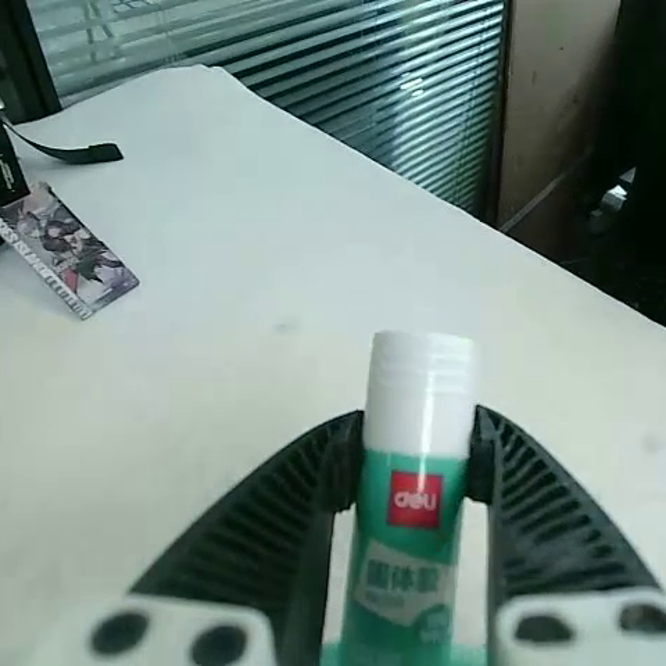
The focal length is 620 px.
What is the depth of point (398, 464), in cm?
12.4
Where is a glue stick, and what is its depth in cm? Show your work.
Pixel: (410, 533)
Edges: (357, 496), (461, 506)
Size in the image = √((461 − 357)² + (506 − 496)²) = 104 px
Real size ≈ 2.1 cm
Distance = focal length × real size ÷ size in the image = 620 × 2.1 ÷ 104 = 12.5 cm
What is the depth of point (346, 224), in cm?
52.8
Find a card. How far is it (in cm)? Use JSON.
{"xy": [61, 251], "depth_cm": 41.9}
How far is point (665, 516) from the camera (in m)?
0.383
